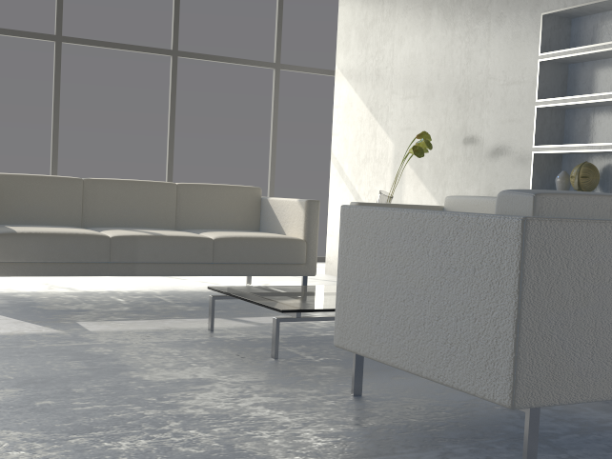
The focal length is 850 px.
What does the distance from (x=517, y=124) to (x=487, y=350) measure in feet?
10.1

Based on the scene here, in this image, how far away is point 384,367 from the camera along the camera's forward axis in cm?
311

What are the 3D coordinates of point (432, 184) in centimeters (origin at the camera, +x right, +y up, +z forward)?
(82, 29, 550)

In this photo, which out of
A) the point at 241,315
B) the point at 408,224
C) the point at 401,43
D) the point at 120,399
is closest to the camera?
the point at 408,224

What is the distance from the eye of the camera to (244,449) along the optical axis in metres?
2.03

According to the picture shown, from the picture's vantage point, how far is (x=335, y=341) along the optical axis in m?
2.60

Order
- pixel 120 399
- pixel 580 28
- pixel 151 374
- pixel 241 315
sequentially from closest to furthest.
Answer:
1. pixel 120 399
2. pixel 151 374
3. pixel 241 315
4. pixel 580 28

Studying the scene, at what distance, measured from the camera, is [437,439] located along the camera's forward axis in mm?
2203

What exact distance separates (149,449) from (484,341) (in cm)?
83

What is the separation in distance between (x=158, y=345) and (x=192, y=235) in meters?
1.29

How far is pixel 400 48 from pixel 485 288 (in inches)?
161

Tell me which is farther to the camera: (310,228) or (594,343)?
(310,228)

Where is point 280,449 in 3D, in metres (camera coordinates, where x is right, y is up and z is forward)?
(-0.06, -0.53, 2.04)

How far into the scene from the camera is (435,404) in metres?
2.58

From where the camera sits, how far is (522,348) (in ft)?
6.29

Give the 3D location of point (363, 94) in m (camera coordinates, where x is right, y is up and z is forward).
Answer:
(0.42, 0.99, 6.24)

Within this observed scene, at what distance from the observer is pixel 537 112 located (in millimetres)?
4695

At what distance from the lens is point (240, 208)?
17.3ft

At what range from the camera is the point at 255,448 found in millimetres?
2040

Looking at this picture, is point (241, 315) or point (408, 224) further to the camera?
point (241, 315)

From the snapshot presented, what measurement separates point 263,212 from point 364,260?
9.50 feet

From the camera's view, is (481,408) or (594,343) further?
(481,408)

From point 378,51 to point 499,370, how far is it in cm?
443
